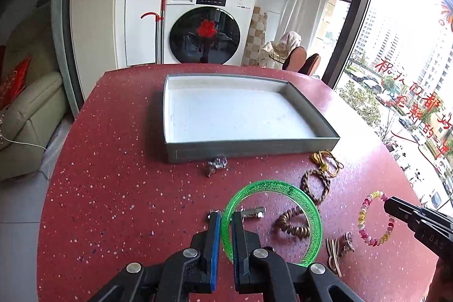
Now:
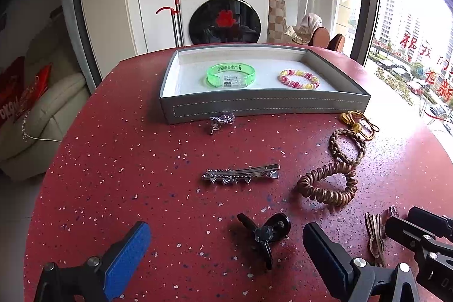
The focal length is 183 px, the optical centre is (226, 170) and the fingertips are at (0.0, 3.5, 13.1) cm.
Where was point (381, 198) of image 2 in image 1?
[339, 226]
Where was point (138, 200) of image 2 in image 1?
[155, 236]
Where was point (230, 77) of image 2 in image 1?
[221, 116]
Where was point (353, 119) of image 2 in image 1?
[322, 158]
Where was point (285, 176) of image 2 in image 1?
[268, 214]
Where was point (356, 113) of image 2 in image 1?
[325, 152]
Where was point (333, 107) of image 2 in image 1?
[307, 149]
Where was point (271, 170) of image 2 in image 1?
[259, 211]
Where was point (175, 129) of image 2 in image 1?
[176, 169]
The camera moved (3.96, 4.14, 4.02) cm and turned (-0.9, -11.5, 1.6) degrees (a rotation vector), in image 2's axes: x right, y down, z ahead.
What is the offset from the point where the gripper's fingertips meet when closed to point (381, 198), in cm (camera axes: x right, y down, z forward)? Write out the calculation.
Same point in image 1: (339, 226)
Lens distortion: too large to triangulate
Depth ≈ 13.6 cm
Right of the camera ≈ 15.8 cm
Down from the camera ≈ 2.8 cm
From the fingertips = (right, down, depth) - fingertips = (15.8, 2.8, 13.6) - (0.0, 3.5, 13.1) = (15.8, -0.7, 0.5) cm
Between the fingers? no
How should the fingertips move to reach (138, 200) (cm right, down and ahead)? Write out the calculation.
Same point in image 1: (155, 236)
Lens distortion: noticeable, but triangulation still works here
Without the rotation = (155, 236) rotated by (0.9, 11.5, -1.6) degrees = (197, 231)
Parallax in x = 197 - 138 = 59 px
Pixels from centre = 197 - 226 = -29 px
Depth = (focal length * move right - pixels from centre * move ahead) / parallax = (183 * 3.96 - (-29) * 4.02) / 59 = (724.68 - (-116.58)) / 59 = 841.26 / 59 = 14.3 cm
Right of the camera ≈ -7.5 cm
Down from the camera ≈ 2.6 cm
From the fingertips = (right, down, depth) - fingertips = (-7.5, 2.6, 14.3) - (0.0, 3.5, 13.1) = (-7.5, -0.9, 1.2) cm
Between the fingers? no
